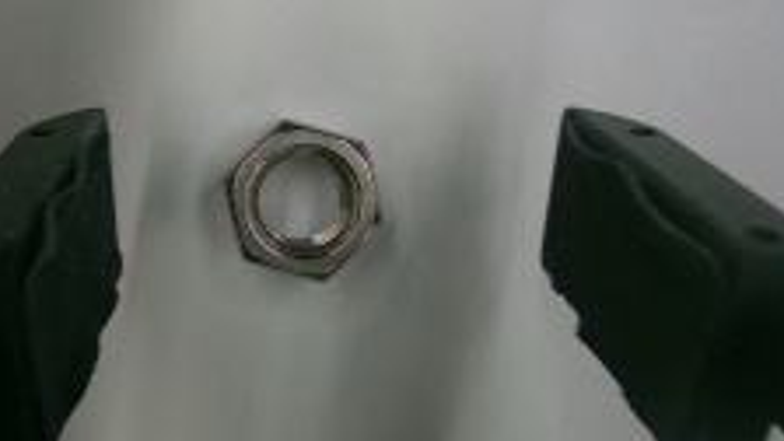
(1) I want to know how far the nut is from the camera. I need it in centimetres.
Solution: 11.0 cm
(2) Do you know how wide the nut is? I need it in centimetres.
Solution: 2.3 cm
